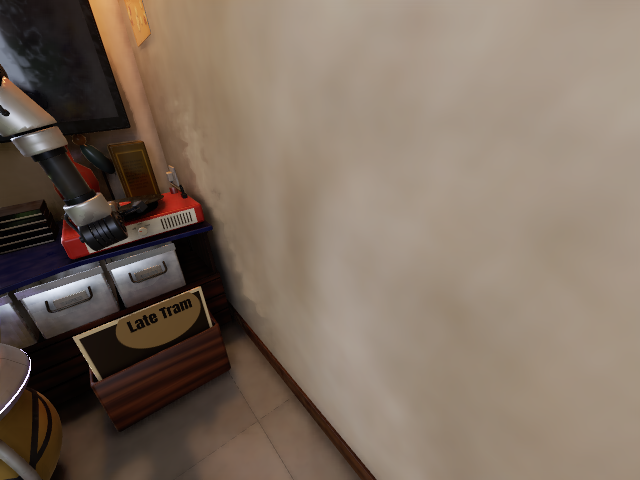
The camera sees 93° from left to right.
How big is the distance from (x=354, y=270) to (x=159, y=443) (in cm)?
81.0

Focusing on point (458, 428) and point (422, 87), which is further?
point (458, 428)

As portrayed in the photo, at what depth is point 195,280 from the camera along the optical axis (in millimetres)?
1140

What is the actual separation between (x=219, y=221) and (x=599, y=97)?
974 millimetres

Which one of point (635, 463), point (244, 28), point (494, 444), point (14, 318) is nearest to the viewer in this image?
point (635, 463)

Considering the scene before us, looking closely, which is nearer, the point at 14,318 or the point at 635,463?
the point at 635,463

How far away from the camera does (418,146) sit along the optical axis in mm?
314

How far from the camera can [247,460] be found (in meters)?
0.785

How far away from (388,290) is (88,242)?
62.8 cm

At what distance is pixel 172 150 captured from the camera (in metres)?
1.241

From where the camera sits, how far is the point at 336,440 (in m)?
0.774

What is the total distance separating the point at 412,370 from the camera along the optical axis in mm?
443

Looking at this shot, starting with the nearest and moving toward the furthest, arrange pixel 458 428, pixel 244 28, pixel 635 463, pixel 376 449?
pixel 635 463, pixel 458 428, pixel 244 28, pixel 376 449

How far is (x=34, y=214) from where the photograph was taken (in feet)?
3.255

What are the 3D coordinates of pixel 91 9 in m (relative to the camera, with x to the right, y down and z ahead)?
(-0.781, -0.787, 1.032)

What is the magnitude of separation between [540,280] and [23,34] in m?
1.491

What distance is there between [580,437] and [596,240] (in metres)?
0.193

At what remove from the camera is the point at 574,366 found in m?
0.261

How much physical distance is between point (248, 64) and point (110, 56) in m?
1.055

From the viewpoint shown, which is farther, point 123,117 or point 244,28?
point 123,117

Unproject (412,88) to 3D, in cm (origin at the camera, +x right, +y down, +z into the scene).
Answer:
(9.1, -15.0, 29.8)

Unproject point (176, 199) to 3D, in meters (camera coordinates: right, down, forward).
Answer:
(-0.532, -0.150, 1.121)

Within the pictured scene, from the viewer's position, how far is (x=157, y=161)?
140.9 cm
